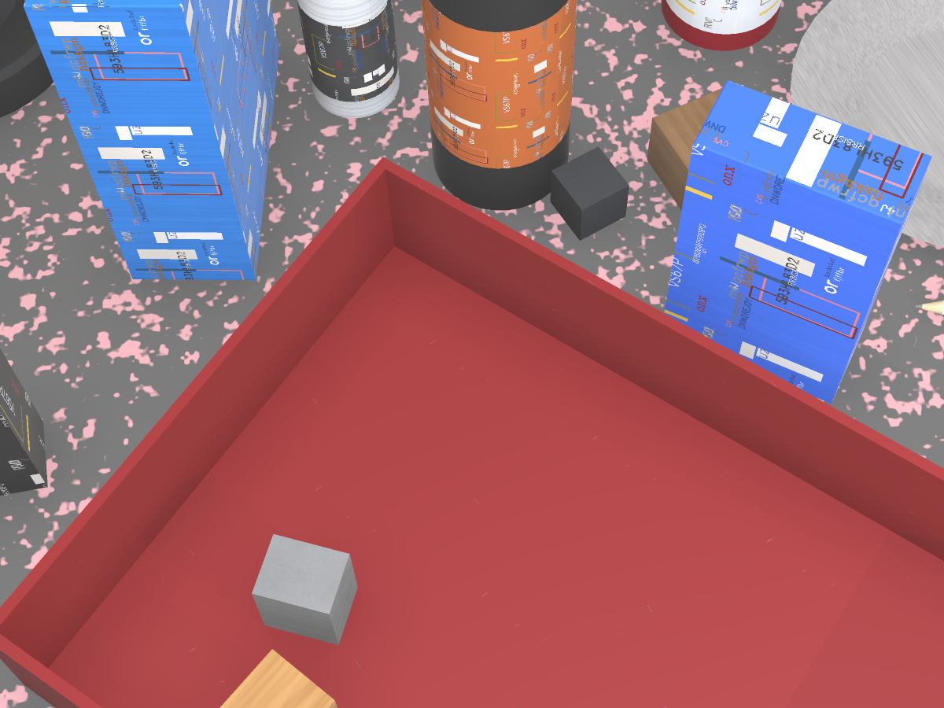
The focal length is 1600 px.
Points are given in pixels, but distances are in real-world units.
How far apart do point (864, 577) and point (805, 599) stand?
32mm

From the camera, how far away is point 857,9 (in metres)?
0.924

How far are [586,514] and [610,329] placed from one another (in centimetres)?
9.2

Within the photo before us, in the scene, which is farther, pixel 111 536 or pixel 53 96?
pixel 53 96

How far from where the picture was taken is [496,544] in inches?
30.78

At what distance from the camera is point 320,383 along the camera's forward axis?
826 millimetres

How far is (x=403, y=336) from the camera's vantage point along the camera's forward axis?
0.838 meters

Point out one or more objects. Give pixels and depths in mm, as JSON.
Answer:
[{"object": "box", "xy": [170, 123], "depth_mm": 737}]

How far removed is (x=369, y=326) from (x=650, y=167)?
0.184 m

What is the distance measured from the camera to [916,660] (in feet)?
2.460

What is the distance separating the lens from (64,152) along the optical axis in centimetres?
90.3

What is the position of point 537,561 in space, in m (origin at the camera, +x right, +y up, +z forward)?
(0.032, -0.101, 0.777)

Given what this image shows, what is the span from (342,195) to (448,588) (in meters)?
0.239

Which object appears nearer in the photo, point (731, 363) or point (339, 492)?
point (731, 363)

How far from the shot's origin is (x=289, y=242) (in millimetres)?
871

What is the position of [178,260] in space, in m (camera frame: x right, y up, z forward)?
(-0.155, 0.049, 0.843)

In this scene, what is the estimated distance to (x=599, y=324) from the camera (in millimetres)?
794

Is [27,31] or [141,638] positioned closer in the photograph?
[141,638]
